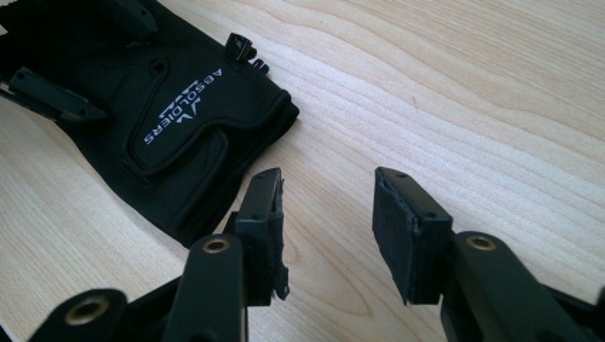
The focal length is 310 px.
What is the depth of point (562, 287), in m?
0.13
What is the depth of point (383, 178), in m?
0.10
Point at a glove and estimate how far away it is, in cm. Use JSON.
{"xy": [170, 110], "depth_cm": 14.8}
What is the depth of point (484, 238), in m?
0.07
